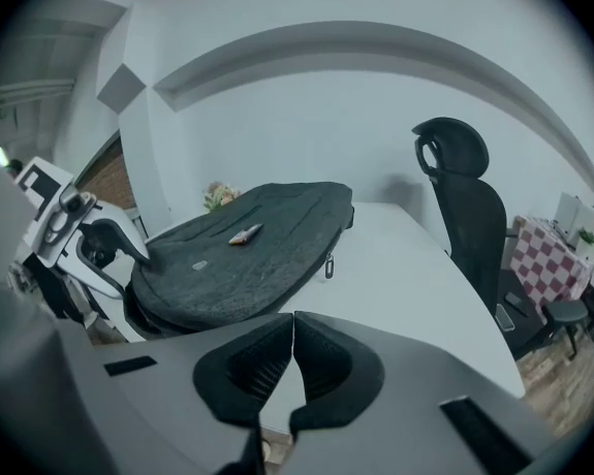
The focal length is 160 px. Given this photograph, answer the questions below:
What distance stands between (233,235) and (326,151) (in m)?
0.58

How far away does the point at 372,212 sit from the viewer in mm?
467

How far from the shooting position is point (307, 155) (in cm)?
66.4

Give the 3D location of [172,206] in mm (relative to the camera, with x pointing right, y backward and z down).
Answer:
(-723, -753, -181)

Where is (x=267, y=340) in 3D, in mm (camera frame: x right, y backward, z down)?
(-16, -75, 55)

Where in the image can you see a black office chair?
(468,212)

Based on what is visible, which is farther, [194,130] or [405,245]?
[194,130]

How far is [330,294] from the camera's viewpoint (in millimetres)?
199

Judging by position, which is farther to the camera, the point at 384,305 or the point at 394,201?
the point at 394,201

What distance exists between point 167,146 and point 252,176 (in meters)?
0.55

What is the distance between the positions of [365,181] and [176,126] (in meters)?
1.10

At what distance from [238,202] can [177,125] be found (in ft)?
2.69

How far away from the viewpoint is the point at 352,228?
36.8cm

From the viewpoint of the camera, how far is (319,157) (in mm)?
661

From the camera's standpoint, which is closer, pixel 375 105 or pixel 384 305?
pixel 384 305

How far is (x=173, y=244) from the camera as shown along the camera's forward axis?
0.24m

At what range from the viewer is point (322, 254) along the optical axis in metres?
0.20

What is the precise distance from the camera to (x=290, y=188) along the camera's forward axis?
0.41 meters
